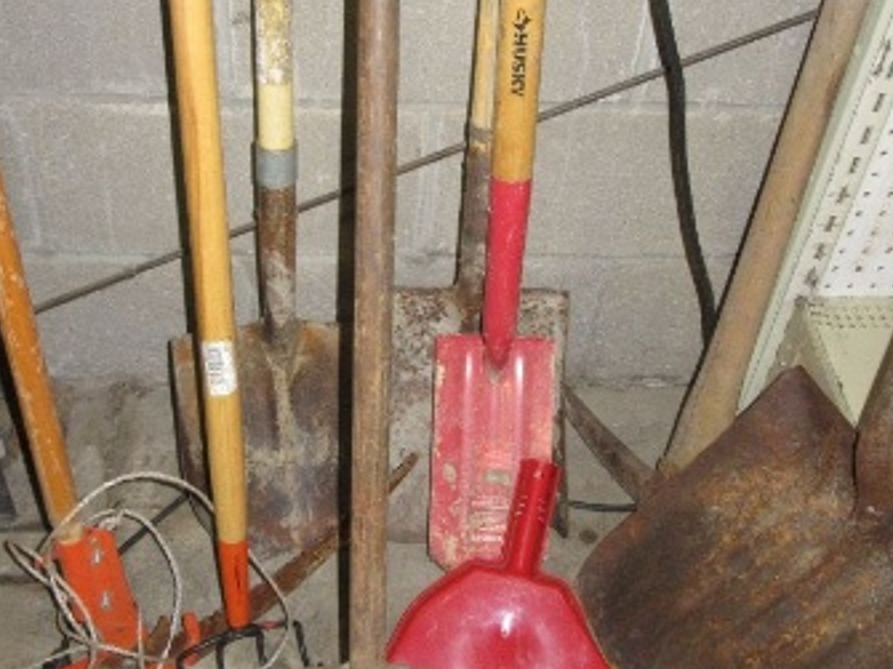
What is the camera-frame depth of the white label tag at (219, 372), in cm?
116.3
